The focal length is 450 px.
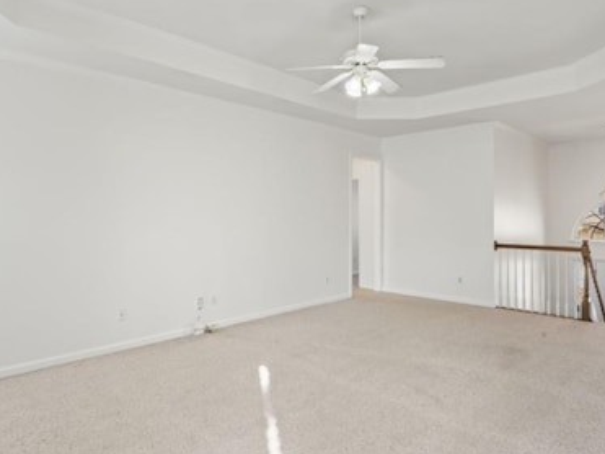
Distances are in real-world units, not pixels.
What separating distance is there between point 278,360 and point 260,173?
7.74 feet

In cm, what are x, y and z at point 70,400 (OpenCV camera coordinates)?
(-160, 119, 303)

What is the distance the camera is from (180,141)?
180 inches

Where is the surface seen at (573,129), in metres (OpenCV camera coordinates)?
(4.03, -1.47, 6.98)

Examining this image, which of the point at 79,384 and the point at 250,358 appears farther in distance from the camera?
the point at 250,358

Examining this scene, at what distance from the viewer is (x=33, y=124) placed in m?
3.52

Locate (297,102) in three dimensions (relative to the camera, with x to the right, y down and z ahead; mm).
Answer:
(-72, -1448, 5129)

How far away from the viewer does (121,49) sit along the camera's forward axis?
3492 millimetres

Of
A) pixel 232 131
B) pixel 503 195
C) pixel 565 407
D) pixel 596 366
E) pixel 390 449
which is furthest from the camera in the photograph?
pixel 503 195

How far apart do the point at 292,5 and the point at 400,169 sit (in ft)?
14.2

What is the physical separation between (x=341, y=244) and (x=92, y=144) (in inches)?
151

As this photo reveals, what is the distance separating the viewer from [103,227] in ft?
13.1

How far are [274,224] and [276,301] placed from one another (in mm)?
968

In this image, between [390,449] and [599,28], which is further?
[599,28]

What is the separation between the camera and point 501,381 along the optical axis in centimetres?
354

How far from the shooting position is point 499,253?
6.45 metres

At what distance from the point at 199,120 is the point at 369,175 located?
3659 millimetres

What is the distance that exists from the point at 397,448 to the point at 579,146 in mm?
7379

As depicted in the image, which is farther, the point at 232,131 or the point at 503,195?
the point at 503,195

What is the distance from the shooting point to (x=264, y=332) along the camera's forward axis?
484 centimetres

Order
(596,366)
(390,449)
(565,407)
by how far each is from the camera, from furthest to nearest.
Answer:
(596,366) → (565,407) → (390,449)

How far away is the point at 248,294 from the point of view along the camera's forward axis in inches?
211

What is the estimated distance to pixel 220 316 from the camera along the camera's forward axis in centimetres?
503
